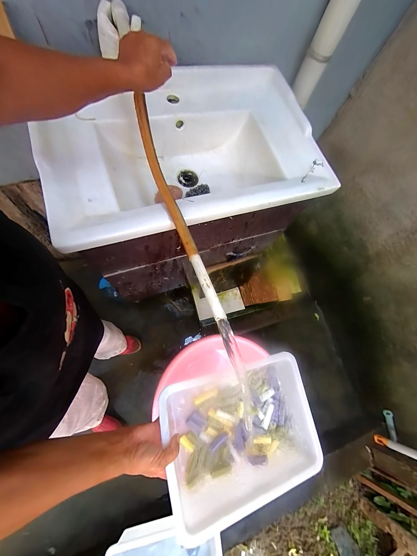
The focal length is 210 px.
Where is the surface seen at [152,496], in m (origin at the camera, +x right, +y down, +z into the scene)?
(-0.262, 1.029, 0.967)

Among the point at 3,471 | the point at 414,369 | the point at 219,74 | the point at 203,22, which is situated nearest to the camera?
the point at 3,471

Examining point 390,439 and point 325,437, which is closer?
point 390,439

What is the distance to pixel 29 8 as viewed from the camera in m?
0.432

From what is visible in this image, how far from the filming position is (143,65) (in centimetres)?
33.8

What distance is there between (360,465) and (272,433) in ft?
3.305

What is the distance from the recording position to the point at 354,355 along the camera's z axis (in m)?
1.177

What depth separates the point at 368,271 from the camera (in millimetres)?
1057

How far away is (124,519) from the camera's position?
89.5 cm

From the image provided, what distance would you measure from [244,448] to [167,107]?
881mm

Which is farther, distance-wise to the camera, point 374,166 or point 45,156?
point 374,166

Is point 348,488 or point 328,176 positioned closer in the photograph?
point 328,176

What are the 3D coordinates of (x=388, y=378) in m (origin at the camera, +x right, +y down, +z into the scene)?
(0.876, 0.489, 0.999)

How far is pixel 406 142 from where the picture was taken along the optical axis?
0.784 metres

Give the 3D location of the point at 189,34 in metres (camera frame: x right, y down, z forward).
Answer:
(-0.051, -0.658, 0.554)

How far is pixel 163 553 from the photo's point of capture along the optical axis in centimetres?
75.0

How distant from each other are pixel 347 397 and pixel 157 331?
3.684 ft

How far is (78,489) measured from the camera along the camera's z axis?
27.2 cm

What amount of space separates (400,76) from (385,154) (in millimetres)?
241

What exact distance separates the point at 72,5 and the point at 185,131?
316mm

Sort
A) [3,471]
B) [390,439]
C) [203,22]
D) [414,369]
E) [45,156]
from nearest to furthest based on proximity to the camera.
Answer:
[3,471] → [45,156] → [203,22] → [414,369] → [390,439]

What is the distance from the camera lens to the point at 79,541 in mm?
827

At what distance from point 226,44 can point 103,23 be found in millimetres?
276
